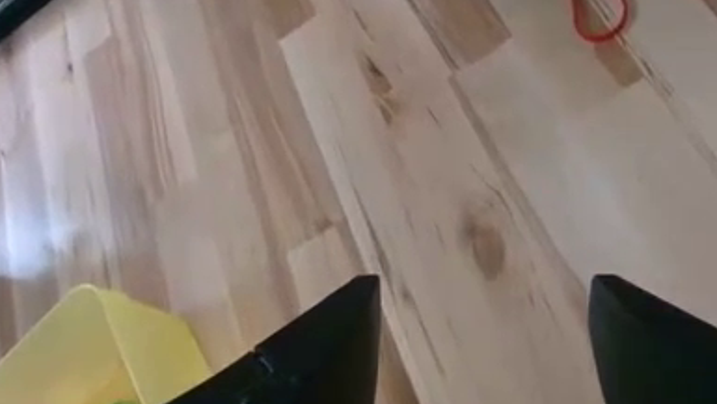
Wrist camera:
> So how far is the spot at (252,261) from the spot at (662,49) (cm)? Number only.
25.9
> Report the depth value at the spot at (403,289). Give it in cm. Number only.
32.0
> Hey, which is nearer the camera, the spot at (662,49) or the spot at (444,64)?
spot at (662,49)
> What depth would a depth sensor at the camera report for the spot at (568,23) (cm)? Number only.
31.4
